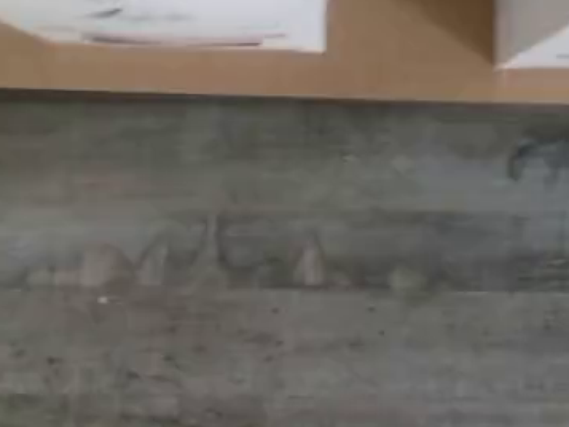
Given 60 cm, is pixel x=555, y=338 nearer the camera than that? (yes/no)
yes

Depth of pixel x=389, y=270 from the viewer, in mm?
491 mm

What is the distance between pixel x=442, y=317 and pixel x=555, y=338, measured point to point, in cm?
5.8 cm

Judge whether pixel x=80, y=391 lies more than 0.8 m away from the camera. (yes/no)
no

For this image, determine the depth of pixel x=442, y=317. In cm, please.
49.0 cm

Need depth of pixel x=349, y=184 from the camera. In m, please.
0.491 m

